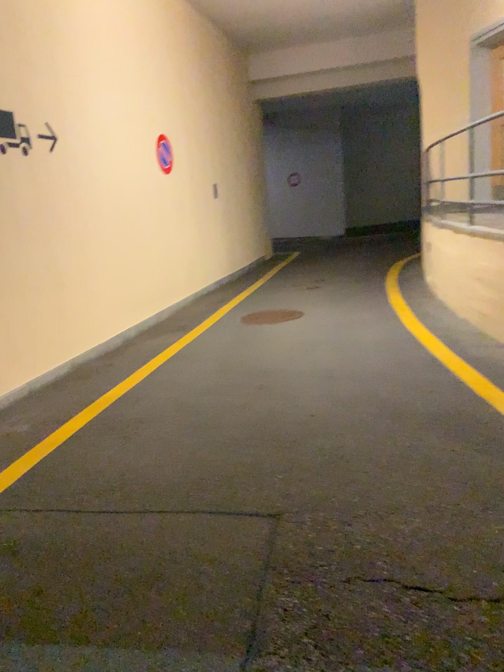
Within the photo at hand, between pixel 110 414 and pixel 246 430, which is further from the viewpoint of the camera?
pixel 110 414

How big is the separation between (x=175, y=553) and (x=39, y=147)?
3.60 m

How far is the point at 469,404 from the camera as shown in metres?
3.49

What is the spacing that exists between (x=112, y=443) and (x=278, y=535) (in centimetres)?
144

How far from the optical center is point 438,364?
4180mm

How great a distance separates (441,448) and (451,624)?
4.00 feet

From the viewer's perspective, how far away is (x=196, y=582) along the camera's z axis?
2137 mm

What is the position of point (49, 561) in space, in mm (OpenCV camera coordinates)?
(-850, 986, 2357)

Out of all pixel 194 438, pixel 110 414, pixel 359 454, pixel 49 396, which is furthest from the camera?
pixel 49 396

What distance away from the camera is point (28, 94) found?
4609 mm

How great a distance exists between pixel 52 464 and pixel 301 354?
232cm

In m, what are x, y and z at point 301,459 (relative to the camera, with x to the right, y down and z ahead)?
(0.27, 0.70, 2.99)

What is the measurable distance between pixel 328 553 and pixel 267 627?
0.42 metres

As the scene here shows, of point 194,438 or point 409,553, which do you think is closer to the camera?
point 409,553

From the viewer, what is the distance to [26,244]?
15.1ft

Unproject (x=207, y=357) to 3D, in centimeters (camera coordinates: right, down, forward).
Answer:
(-39, 25, 497)

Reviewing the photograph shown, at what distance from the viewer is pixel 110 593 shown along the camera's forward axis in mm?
2135

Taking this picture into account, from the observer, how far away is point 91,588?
2.17 metres

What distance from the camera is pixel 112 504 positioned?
2729 millimetres

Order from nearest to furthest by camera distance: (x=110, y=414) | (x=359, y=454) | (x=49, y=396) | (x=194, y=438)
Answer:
(x=359, y=454) < (x=194, y=438) < (x=110, y=414) < (x=49, y=396)

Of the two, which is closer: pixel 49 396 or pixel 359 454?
pixel 359 454

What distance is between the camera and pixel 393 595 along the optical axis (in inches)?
77.6

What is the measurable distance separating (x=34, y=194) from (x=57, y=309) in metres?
0.97
